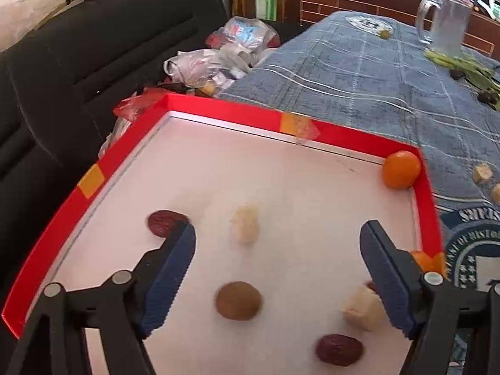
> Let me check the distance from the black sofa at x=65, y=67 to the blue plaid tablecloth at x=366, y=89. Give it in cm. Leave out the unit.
79.3
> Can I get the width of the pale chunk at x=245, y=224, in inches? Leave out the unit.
0.7
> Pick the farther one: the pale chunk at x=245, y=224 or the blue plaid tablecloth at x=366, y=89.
blue plaid tablecloth
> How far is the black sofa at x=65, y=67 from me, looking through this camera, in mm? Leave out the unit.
561
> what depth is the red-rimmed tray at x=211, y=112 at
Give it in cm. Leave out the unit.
25.4
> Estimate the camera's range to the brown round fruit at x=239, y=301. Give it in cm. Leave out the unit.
12.4
